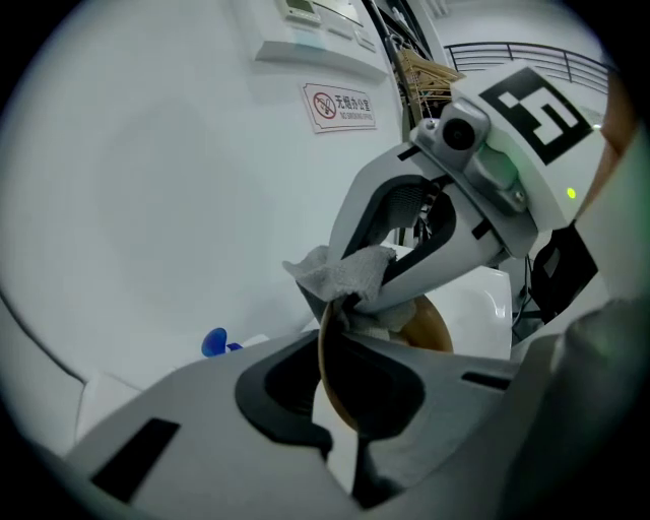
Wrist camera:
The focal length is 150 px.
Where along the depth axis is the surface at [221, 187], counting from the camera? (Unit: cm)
19.0 cm.
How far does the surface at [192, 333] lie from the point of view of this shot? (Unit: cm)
20.0 cm.
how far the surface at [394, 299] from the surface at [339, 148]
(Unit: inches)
13.9 in.
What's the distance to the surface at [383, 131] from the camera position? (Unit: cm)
39.8 cm.
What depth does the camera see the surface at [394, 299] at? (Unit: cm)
9.8 cm.
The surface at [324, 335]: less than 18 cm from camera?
Yep.
